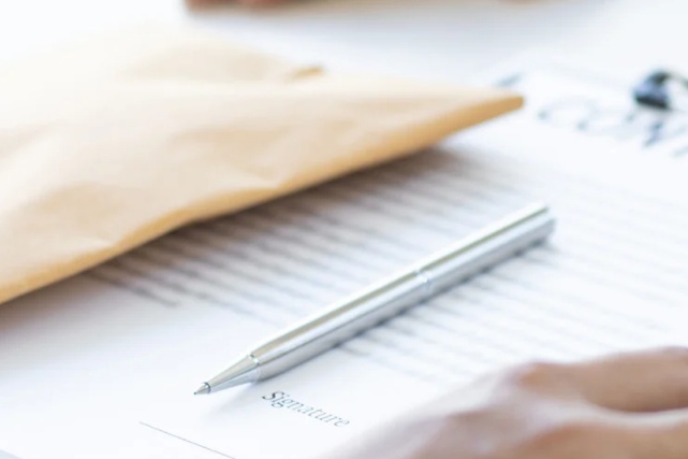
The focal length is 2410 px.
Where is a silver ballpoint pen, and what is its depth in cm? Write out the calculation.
Position in the image: (385, 299)
Opposite edges: (194, 392), (552, 215)
Size in the image = sqrt((552 - 194)^2 + (392 - 215)^2) = 399 px
Actual size ≈ 12.7 cm
Distance from the camera = focal length * actual size / size in the image = 2410 * 12.7 / 399 = 76.7 cm
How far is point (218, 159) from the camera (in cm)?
82.6
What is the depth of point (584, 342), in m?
0.744
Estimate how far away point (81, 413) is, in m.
0.724
